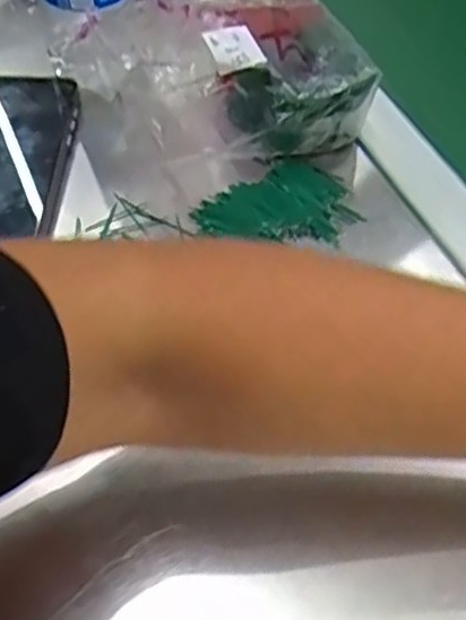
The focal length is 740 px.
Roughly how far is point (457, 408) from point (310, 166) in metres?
0.226

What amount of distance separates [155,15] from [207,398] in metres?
0.299

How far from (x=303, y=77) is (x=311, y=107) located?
0.059 feet

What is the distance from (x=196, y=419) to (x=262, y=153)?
23.7 cm

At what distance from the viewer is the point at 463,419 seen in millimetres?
311

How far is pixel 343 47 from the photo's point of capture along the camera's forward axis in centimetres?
47.3

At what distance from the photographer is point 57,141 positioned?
475mm

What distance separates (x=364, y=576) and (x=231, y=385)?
203 millimetres

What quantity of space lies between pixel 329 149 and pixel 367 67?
0.188 ft

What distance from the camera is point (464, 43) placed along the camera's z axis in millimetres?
813

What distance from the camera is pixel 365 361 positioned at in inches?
11.84

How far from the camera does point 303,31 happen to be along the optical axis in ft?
1.556

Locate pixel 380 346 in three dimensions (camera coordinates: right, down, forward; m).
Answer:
(0.057, 0.015, 0.300)

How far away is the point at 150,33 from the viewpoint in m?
0.490

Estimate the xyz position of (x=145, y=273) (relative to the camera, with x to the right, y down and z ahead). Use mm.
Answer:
(-31, -12, 253)

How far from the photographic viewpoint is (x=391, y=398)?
0.307 m

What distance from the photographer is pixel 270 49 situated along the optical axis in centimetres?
44.9

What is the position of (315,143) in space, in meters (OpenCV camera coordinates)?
(0.051, -0.105, 0.483)
